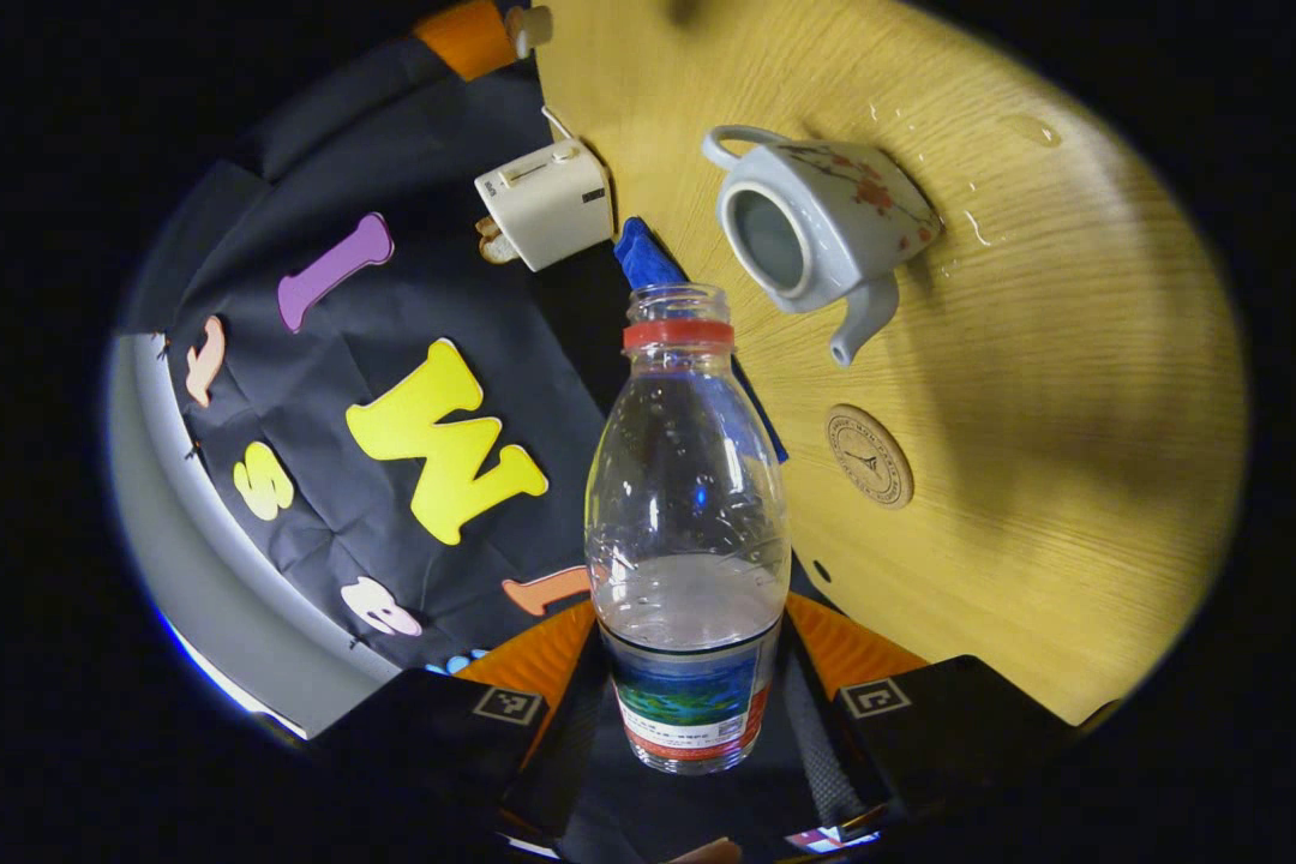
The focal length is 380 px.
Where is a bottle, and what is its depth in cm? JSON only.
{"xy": [688, 541], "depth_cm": 8.6}
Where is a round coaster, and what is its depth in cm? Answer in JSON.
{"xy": [869, 454], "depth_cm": 32.7}
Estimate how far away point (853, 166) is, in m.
0.102
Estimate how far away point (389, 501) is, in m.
0.573
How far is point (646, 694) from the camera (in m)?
0.086
